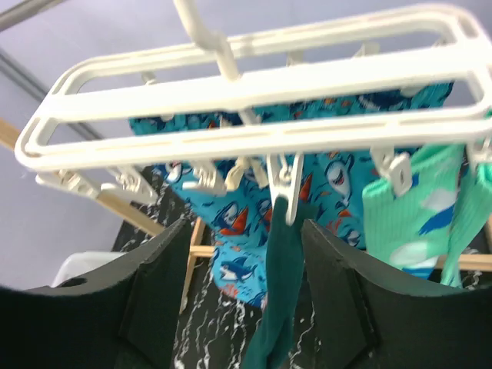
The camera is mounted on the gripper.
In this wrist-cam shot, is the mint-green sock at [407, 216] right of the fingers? yes
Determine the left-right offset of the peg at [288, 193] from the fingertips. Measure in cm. 3.1 centimetres to the right
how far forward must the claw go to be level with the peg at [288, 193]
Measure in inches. about 2.4 inches
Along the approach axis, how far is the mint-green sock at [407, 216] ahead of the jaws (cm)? about 6.9 centimetres
